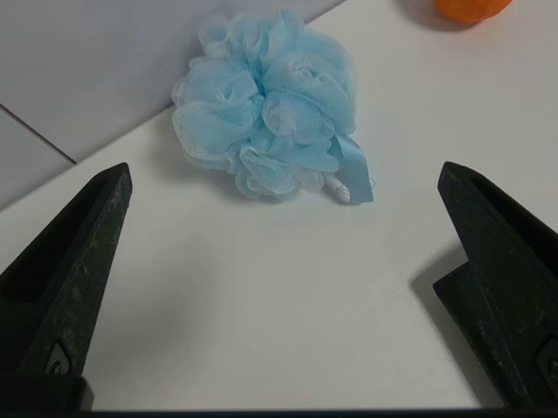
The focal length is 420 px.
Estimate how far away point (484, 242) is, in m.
0.10
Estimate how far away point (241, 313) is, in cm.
34.1
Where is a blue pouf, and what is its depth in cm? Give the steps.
Position in the image: (267, 104)
Edges: (176, 133), (354, 99)
Apparent size = √((354 − 176)² + (133 − 99)²) = 181 px
True size ≈ 12.8 cm
Depth = focal length × true size / apparent size = 420 × 12.8 / 181 = 29.7 cm
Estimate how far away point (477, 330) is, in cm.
28.5
